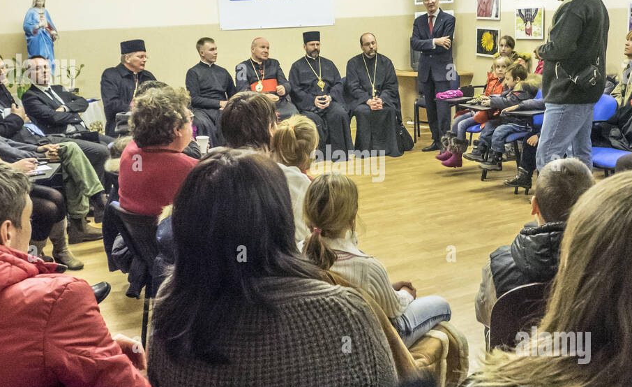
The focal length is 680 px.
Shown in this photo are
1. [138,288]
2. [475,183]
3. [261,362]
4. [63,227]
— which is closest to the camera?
[261,362]

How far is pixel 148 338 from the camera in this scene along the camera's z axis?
4.77 ft

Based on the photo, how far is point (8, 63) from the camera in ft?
26.6

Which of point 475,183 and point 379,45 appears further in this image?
point 379,45

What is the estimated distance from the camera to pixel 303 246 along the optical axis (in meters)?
2.34

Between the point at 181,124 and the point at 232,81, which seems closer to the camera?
the point at 181,124

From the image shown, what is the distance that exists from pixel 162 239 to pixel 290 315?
54.4 inches

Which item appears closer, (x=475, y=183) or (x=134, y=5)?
(x=475, y=183)

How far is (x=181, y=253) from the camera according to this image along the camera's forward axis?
4.57ft

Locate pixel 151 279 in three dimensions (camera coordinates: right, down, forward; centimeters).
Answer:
(-72, 38, 301)

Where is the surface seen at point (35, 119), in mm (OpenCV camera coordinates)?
(-2274, -597, 5660)

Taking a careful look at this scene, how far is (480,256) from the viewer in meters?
4.16

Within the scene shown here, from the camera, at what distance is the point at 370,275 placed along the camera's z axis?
2163 mm

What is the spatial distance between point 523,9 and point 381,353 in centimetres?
780

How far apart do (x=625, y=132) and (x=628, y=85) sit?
54 cm

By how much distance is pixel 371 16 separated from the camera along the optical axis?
982 cm

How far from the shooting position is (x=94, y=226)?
5.27 meters

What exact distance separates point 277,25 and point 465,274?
247 inches

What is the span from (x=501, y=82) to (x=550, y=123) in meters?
2.92

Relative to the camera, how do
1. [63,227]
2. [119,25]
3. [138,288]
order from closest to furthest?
[138,288], [63,227], [119,25]

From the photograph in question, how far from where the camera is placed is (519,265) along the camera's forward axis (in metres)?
2.17

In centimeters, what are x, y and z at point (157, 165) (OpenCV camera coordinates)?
(-69, -12, 302)

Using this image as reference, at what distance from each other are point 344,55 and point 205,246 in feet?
28.6
